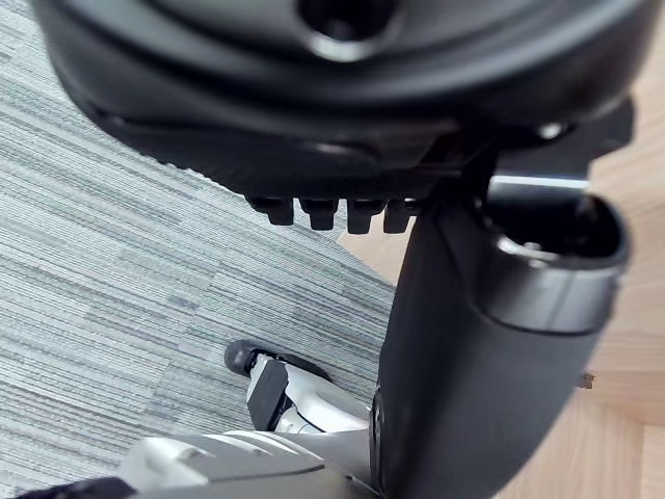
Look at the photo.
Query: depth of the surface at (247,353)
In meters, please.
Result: 0.527 m
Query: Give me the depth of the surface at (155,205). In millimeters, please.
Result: 549 mm
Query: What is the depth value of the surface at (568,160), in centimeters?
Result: 4.8 cm
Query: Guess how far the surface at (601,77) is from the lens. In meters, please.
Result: 0.041 m
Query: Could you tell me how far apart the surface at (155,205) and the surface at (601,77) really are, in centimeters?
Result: 63.6 cm
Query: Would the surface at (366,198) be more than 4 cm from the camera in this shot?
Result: yes
